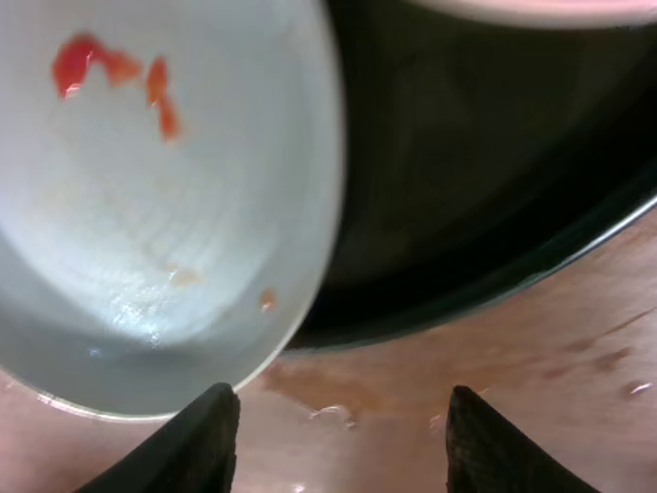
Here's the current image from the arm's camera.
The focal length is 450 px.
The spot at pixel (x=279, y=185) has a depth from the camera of 0.132 m.
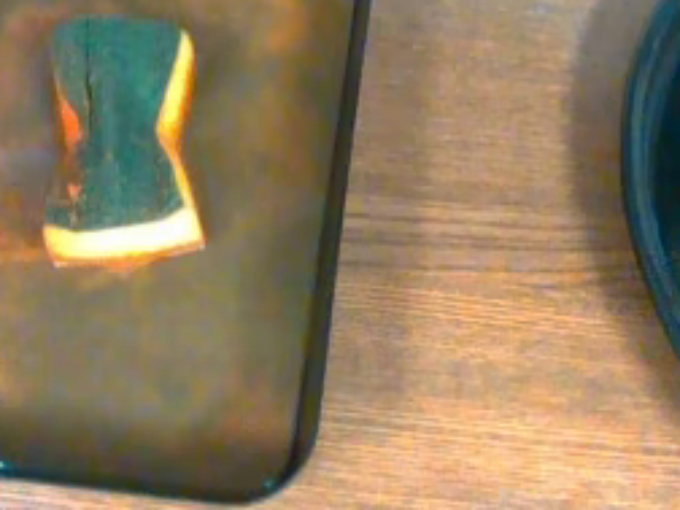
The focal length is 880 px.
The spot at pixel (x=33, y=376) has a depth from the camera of 0.322 m.
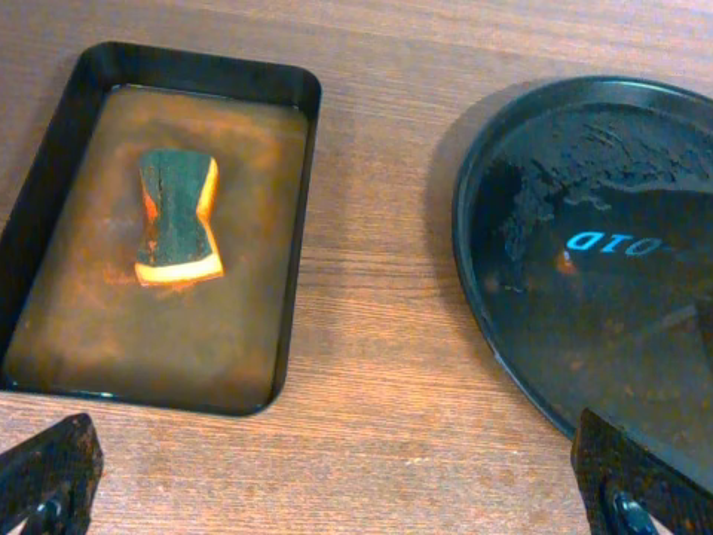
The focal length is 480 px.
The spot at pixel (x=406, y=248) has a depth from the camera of 0.371 m.
